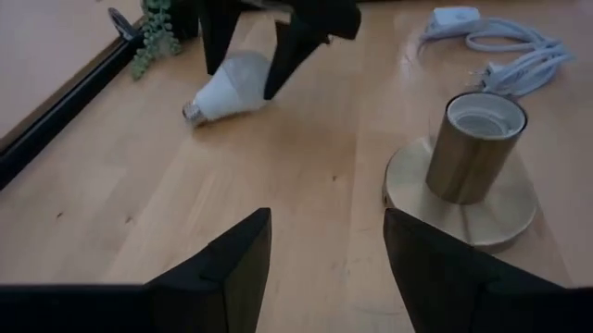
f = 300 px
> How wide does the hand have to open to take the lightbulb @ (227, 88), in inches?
~2.1in
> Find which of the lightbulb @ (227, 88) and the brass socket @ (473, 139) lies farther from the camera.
The lightbulb
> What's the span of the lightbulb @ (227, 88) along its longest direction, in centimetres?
~8.6cm
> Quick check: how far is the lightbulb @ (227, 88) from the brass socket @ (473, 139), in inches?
~8.8in
